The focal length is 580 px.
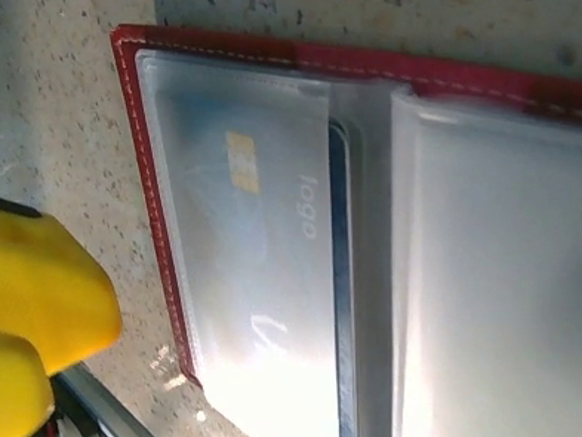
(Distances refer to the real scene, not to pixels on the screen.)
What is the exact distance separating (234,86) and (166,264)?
0.073 meters

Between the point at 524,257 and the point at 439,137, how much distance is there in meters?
0.018

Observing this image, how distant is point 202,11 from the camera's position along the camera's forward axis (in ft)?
0.391

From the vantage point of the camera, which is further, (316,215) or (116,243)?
(116,243)

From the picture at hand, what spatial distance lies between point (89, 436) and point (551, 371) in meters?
0.342

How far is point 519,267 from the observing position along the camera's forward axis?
70mm

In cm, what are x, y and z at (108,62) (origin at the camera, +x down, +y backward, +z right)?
(-4.2, -16.0, -4.9)

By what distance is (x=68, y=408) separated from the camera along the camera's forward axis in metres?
0.367

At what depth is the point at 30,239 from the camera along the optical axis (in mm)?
130

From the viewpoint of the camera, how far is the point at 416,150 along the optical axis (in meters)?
0.076

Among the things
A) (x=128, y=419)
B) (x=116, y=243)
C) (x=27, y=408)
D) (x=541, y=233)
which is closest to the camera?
(x=541, y=233)

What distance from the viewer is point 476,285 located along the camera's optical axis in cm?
7.6

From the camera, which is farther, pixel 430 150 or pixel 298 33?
pixel 298 33

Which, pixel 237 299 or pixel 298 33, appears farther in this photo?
pixel 237 299

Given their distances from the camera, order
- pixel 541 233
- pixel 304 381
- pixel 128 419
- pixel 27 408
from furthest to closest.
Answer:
1. pixel 128 419
2. pixel 304 381
3. pixel 27 408
4. pixel 541 233

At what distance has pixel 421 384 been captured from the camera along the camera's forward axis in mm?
91

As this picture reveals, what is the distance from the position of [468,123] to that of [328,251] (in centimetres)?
3.6

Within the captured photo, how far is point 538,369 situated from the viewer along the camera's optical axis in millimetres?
73

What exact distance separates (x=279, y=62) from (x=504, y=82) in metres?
0.043

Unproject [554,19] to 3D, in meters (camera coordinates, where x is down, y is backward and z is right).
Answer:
(-0.023, -0.068, 0.030)

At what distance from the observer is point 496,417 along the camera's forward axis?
3.18 inches

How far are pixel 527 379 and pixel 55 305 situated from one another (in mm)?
95

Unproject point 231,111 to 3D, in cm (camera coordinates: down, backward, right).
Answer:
(-1.9, -10.6, -1.1)
